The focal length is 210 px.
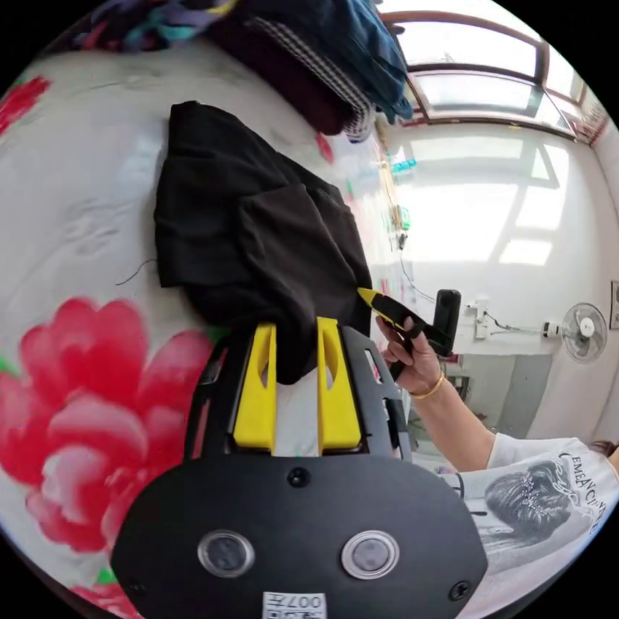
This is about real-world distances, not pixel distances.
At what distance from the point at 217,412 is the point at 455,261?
174.1cm

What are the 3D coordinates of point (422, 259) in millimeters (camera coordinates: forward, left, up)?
(1457, -883, 398)

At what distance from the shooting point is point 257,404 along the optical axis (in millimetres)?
69

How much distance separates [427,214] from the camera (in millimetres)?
1437

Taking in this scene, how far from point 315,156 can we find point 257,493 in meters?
0.381

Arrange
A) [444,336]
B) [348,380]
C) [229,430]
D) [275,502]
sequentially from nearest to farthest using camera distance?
[275,502], [229,430], [348,380], [444,336]

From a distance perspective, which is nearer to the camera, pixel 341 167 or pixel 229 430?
pixel 229 430

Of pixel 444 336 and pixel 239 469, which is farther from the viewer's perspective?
pixel 444 336

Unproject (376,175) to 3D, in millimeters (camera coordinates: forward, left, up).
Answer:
(829, -316, 635)

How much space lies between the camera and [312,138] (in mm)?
271

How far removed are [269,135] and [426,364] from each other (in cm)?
34.0

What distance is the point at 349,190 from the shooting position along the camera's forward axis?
41.8 centimetres

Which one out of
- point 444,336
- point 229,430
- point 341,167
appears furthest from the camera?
point 341,167

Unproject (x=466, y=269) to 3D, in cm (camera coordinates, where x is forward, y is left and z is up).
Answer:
(126.9, -117.6, 31.4)

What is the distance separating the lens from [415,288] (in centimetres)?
147.7

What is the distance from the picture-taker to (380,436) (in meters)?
0.060

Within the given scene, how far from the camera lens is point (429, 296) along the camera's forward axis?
142.1cm

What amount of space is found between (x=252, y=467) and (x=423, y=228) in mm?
1834

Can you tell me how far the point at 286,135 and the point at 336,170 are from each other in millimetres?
181

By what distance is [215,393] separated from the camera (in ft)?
0.232

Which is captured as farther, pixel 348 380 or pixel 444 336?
pixel 444 336

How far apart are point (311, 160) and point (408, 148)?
76.47 inches

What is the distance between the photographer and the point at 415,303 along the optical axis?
1472mm
